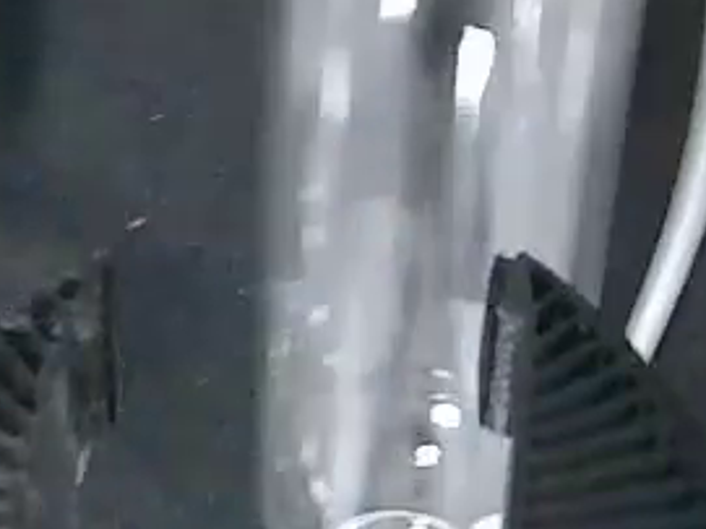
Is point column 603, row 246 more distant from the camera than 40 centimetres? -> No.
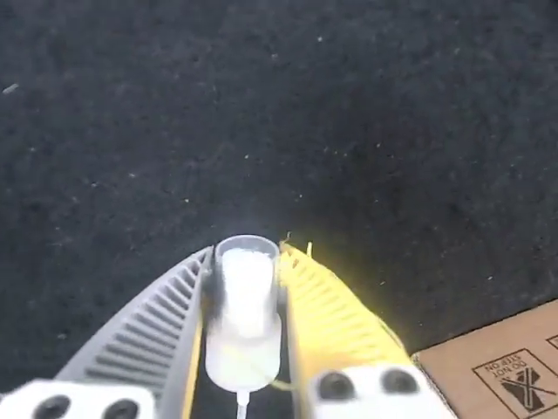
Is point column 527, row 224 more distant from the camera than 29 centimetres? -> No.
